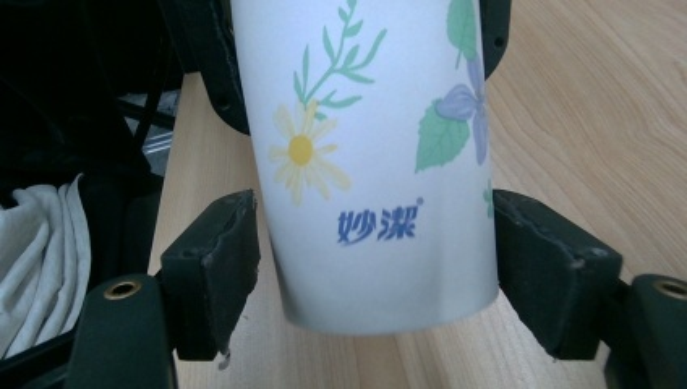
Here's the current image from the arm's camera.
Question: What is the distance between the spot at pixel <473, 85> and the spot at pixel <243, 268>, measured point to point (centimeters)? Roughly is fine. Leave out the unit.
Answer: 7

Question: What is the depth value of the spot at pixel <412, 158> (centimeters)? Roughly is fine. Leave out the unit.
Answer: 6

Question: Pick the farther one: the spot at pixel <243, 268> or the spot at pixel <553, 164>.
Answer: spot at pixel <553, 164>

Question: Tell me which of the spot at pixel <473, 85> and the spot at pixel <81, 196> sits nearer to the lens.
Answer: spot at pixel <473, 85>

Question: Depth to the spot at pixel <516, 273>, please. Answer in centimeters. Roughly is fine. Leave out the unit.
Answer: 8

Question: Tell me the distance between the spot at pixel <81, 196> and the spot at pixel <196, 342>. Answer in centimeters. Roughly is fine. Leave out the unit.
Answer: 27

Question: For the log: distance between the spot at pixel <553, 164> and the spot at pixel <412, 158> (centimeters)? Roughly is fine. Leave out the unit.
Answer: 17

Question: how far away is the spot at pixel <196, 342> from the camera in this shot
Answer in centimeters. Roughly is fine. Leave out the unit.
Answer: 7

